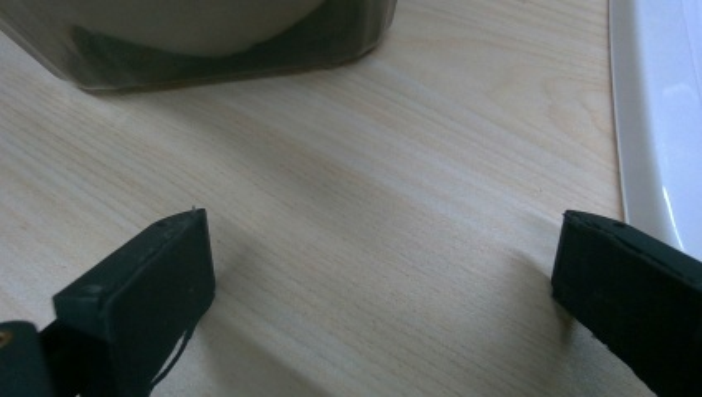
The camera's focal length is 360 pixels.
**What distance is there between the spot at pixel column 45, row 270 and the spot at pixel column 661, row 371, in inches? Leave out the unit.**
5.7

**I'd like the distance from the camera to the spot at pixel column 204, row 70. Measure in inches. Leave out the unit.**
4.8

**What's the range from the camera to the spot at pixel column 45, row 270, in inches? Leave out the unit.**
3.9

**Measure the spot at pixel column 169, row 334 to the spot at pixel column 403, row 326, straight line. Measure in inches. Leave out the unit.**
2.2

